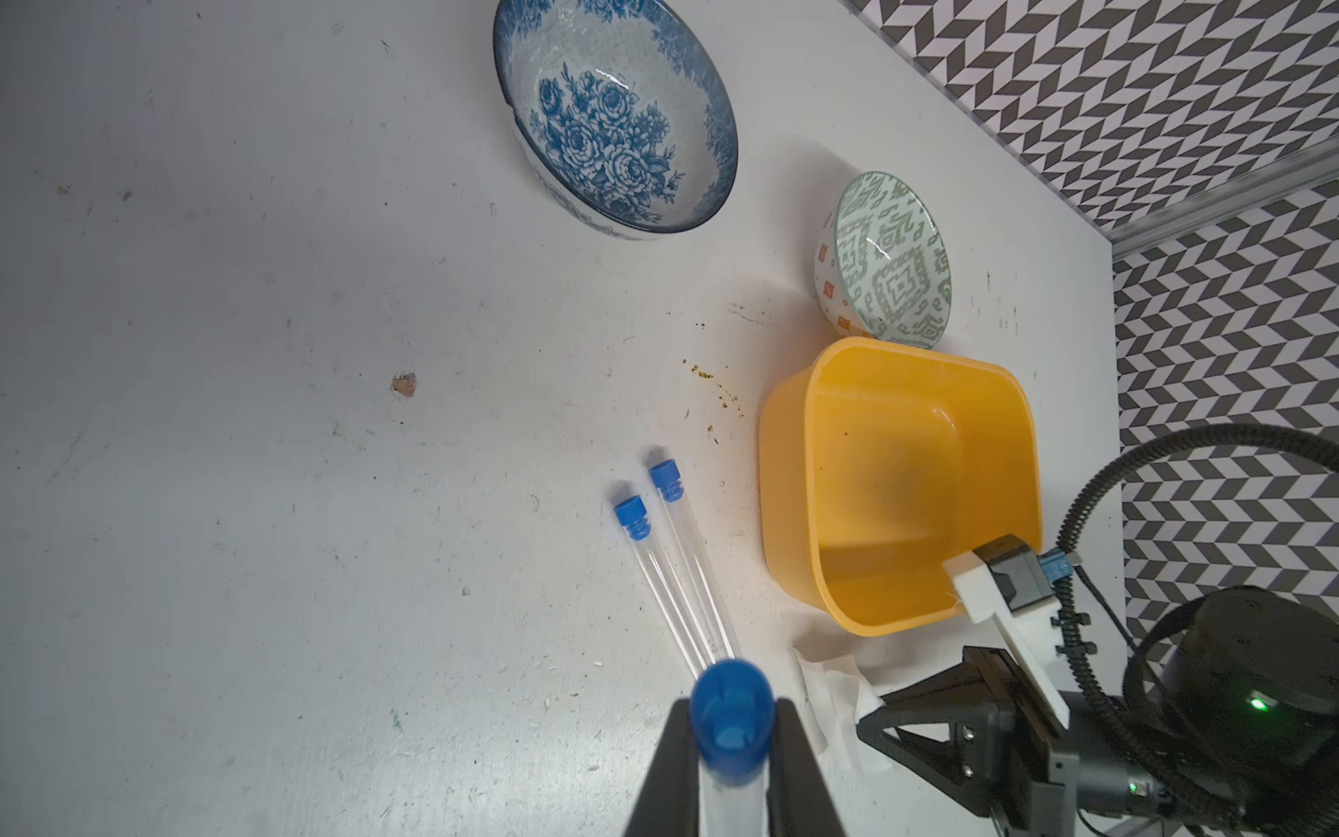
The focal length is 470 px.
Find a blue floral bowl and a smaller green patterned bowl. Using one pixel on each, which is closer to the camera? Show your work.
Blue floral bowl: pixel (607, 74), depth ≈ 25.8 cm
Smaller green patterned bowl: pixel (881, 263), depth ≈ 37.1 cm
Compare the depths: 25.8 < 37.1
Closer: blue floral bowl
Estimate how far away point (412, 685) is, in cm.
21.1
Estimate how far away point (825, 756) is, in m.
0.328
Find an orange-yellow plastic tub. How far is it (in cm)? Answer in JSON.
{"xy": [895, 434], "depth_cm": 39.4}
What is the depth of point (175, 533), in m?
0.178
